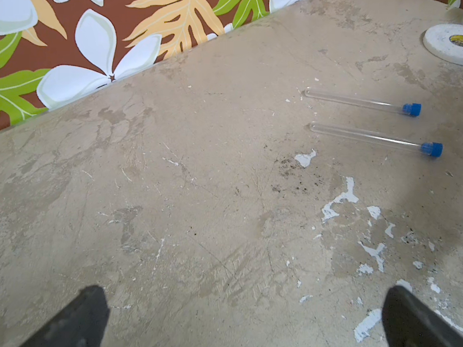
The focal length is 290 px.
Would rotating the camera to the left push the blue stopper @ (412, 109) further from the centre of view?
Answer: yes
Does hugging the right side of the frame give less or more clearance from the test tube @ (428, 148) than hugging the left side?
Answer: less
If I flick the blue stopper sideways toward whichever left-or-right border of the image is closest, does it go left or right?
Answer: right
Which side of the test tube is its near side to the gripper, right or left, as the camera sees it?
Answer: left
